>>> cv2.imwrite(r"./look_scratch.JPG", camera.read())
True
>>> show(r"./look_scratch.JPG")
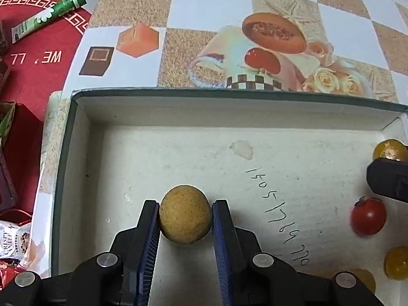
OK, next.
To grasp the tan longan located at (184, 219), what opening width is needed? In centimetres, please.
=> Approx. 2.2 centimeters.
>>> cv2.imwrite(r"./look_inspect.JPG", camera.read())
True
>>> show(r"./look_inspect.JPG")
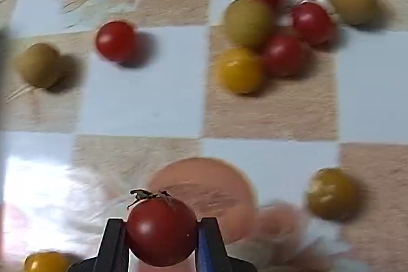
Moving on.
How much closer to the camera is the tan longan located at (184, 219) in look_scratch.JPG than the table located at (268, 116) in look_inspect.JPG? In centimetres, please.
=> 7.0 centimeters.
